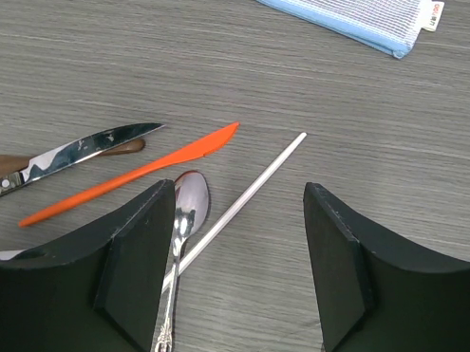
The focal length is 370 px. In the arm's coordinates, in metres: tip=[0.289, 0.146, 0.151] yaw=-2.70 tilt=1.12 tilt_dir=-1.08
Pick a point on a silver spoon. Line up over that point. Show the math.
Silver spoon: at (191, 185)
Going straight down, the gripper lands at: (258, 215)
Gap right in the picture ≈ -0.052 m
Gap up in the picture ≈ 0.023 m
Picture right, in the arm's axes = (cos(yaw), sin(yaw)) = (cos(-2.70), sin(-2.70)) = (-0.904, -0.427)
Picture up, in the arm's axes = (-sin(yaw), cos(yaw)) = (0.427, -0.904)
Move = gap right × picture right + gap up × picture up = -0.052 × (-0.904, -0.427) + 0.023 × (0.427, -0.904) = (0.057, 0.001) m
Goal = tip + move = (0.289, 0.146) + (0.057, 0.001) = (0.346, 0.147) m
Distance to move = √(0.057² + 0.001²) = 0.057 m
Lined up before moving (within 0.02 m)? 0.057 ≥ 0.02, so no
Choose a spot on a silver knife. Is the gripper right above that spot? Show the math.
Silver knife: at (84, 148)
Going straight down, the gripper lands at: (258, 215)
Gap right in the picture ≈ -0.135 m
Gap up in the picture ≈ 0.051 m
Picture right, in the arm's axes = (cos(yaw), sin(yaw)) = (cos(-2.70), sin(-2.70)) = (-0.904, -0.427)
Picture up, in the arm's axes = (-sin(yaw), cos(yaw)) = (0.427, -0.904)
Move = gap right × picture right + gap up × picture up = -0.135 × (-0.904, -0.427) + 0.051 × (0.427, -0.904) = (0.144, 0.012) m
Goal = tip + move = (0.289, 0.146) + (0.144, 0.012) = (0.433, 0.158) m
Distance to move = √(0.144² + 0.012²) = 0.144 m
Lined up (within 0.02 m)? 0.144 ≥ 0.02, so no
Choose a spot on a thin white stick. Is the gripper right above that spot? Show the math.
Thin white stick: at (282, 157)
Going straight down, the gripper lands at: (258, 215)
Gap right in the picture ≈ 0.019 m
Gap up in the picture ≈ 0.044 m
Picture right, in the arm's axes = (cos(yaw), sin(yaw)) = (cos(-2.70), sin(-2.70)) = (-0.904, -0.427)
Picture up, in the arm's axes = (-sin(yaw), cos(yaw)) = (0.427, -0.904)
Move = gap right × picture right + gap up × picture up = 0.019 × (-0.904, -0.427) + 0.044 × (0.427, -0.904) = (0.002, -0.048) m
Goal = tip + move = (0.289, 0.146) + (0.002, -0.048) = (0.291, 0.098) m
Distance to move = √(0.002² + (-0.048)²) = 0.048 m
Lined up (within 0.02 m)? 0.048 ≥ 0.02, so no
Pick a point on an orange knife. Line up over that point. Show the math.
Orange knife: at (212, 142)
Going straight down, the gripper lands at: (258, 215)
Gap right in the picture ≈ -0.036 m
Gap up in the picture ≈ 0.057 m
Picture right, in the arm's axes = (cos(yaw), sin(yaw)) = (cos(-2.70), sin(-2.70)) = (-0.904, -0.427)
Picture up, in the arm's axes = (-sin(yaw), cos(yaw)) = (0.427, -0.904)
Move = gap right × picture right + gap up × picture up = -0.036 × (-0.904, -0.427) + 0.057 × (0.427, -0.904) = (0.057, -0.036) m
Goal = tip + move = (0.289, 0.146) + (0.057, -0.036) = (0.346, 0.110) m
Distance to move = √(0.057² + (-0.036)²) = 0.067 m
Lined up before moving (within 0.02 m)? 0.067 ≥ 0.02, so no
